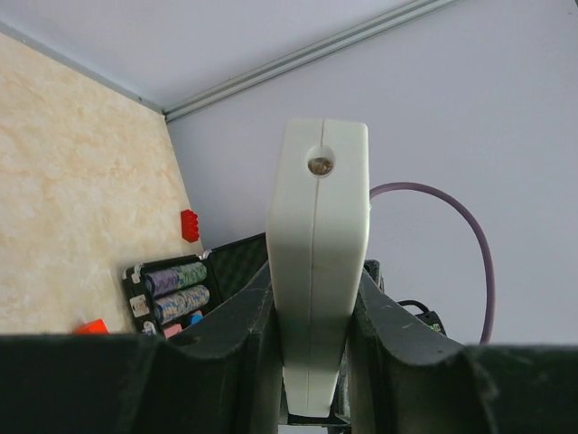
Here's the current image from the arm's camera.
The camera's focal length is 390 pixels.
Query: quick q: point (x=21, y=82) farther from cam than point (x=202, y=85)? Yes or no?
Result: no
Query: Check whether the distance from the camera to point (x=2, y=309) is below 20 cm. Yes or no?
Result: no
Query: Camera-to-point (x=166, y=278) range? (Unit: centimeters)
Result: 63.7 cm
